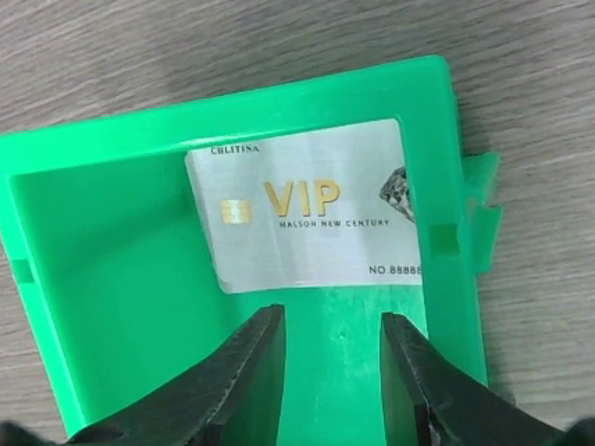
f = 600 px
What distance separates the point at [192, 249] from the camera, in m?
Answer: 0.221
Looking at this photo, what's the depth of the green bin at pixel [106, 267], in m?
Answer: 0.183
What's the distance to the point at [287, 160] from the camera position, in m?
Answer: 0.201
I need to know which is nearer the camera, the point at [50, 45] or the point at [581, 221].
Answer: point at [581, 221]
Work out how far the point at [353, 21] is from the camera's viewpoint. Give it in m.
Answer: 0.193
